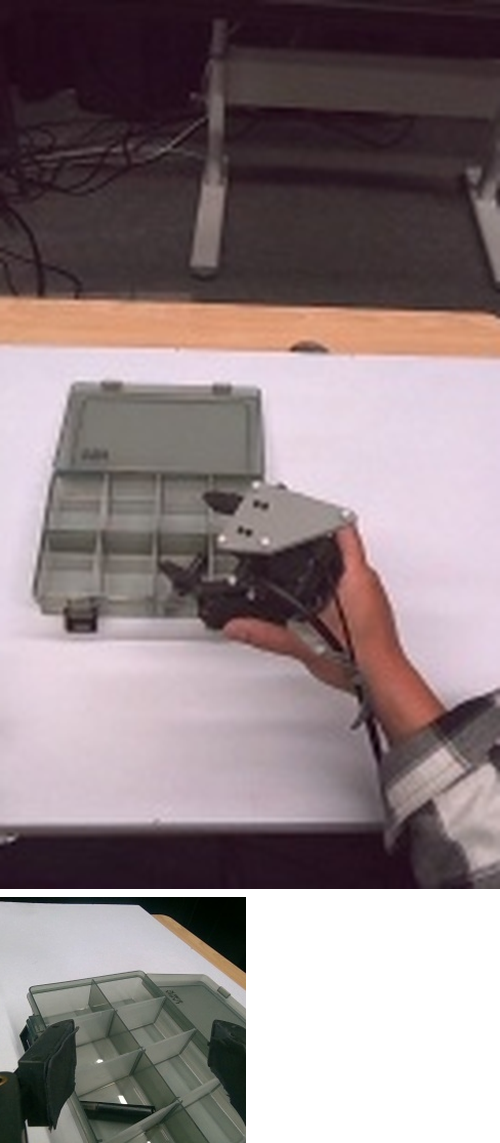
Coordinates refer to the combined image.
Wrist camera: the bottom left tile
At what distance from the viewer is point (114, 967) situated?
33.3 centimetres

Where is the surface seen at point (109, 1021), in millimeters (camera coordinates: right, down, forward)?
(-13, 1, 213)

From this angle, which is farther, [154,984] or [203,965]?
[203,965]

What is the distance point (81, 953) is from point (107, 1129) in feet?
0.85

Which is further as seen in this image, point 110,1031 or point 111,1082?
point 110,1031

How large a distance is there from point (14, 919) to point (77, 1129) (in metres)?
0.35

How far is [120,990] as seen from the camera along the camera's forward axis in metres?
0.26

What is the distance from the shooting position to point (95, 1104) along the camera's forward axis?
0.17 metres

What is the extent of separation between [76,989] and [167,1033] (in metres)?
0.11

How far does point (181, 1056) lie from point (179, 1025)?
0.03 metres

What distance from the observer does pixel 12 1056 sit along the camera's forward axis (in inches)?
7.76

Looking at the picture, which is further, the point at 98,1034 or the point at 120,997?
the point at 120,997

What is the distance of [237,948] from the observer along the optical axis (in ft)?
4.53

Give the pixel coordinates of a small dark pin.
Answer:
(115, 1109)

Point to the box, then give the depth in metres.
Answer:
(122,1031), 0.200 metres

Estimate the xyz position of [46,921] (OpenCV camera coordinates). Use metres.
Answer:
(-0.134, -0.174, 0.389)

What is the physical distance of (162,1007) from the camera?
243mm

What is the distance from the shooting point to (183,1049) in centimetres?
22.8

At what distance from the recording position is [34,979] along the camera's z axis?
27.5 centimetres
